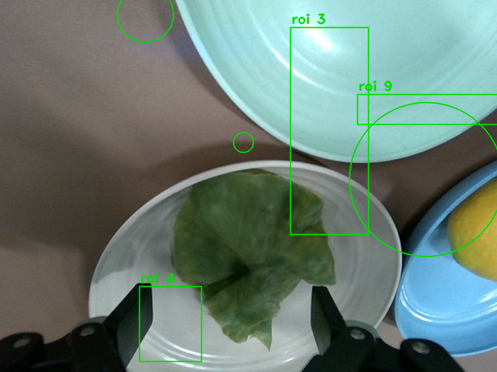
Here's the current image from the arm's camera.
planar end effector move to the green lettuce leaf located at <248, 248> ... 0.9 cm right, then 3.0 cm up
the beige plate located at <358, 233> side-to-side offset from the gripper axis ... 8.3 cm right
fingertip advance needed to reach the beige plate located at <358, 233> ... 4.2 cm
